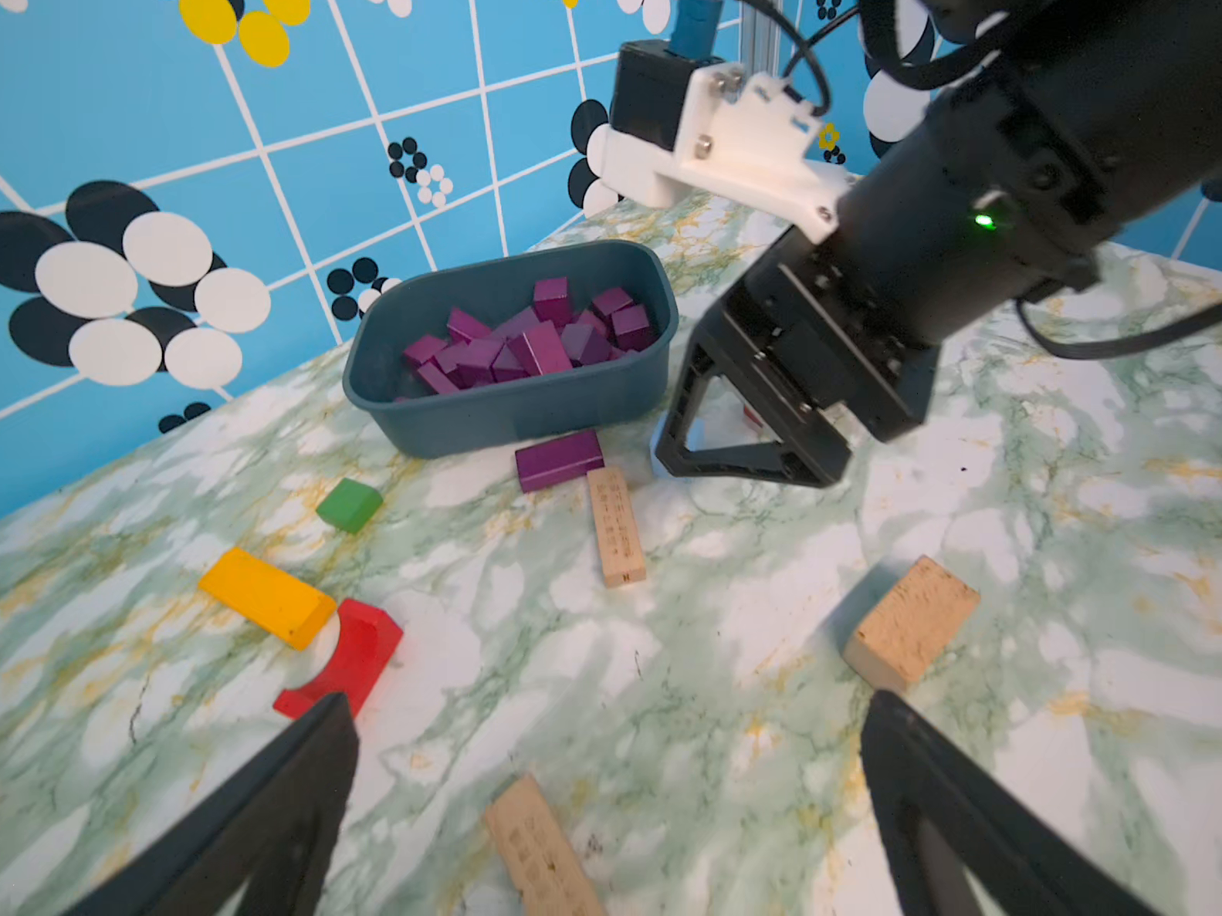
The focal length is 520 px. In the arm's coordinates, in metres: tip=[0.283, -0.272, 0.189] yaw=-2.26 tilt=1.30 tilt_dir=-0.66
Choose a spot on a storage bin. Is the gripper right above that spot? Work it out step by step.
Storage bin: at (520, 411)
Where the gripper would land: (651, 888)
Error right in the image ~ -0.069 m
Error up in the image ~ 0.236 m
Image right, in the arm's axes = (cos(yaw), sin(yaw)) = (cos(-2.26), sin(-2.26)) = (-0.636, -0.772)
Image up, in the arm's axes = (-sin(yaw), cos(yaw)) = (0.772, -0.636)
Move = error right * image right + error up * image up = -0.069 * (-0.636, -0.772) + 0.236 * (0.772, -0.636) = (0.226, -0.097) m
Target = tip + move = (0.283, -0.272) + (0.226, -0.097) = (0.509, -0.369) m
Distance to move = sqrt(0.226**2 + (-0.097)**2) = 0.246 m
Lined up (within 0.02 m)? 0.246 >= 0.02, so no
